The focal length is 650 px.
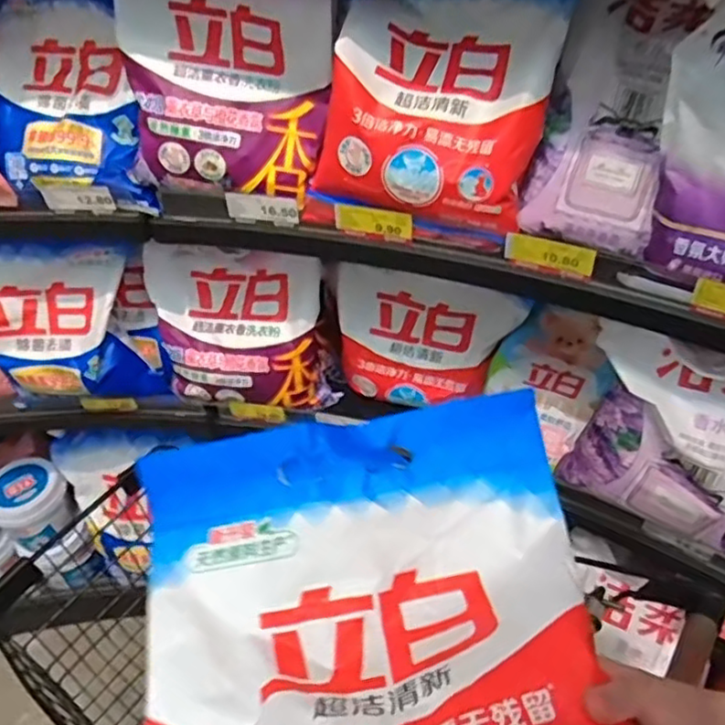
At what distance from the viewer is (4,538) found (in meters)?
1.363

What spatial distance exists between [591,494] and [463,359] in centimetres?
27.9

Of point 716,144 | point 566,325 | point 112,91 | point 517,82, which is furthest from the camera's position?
point 566,325

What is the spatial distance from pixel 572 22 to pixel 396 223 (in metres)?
0.271

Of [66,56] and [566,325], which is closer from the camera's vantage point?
[66,56]

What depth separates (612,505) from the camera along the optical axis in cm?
85.4

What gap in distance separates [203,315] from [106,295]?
14.7 cm

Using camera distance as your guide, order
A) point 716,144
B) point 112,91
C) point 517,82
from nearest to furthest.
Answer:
point 716,144, point 517,82, point 112,91

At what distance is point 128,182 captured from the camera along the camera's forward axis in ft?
2.725

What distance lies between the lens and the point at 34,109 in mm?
848

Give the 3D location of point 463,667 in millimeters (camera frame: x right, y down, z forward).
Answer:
(58, 176, 365)

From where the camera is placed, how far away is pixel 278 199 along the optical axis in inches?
31.25

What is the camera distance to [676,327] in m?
0.651

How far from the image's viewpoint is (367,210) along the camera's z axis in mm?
761

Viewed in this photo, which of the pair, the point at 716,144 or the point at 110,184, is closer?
the point at 716,144

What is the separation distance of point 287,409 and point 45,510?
24.83 inches

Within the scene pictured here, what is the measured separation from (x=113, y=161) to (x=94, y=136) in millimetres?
39

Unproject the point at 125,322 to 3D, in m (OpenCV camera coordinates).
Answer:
(-0.397, -0.067, 1.105)

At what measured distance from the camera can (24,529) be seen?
134.2 centimetres

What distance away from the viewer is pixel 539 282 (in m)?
0.705

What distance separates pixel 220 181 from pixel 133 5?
0.209 metres

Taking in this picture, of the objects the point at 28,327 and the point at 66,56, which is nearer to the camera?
the point at 66,56

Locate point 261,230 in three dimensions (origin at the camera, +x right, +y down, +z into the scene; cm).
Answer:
(-12.6, -16.5, 82.3)
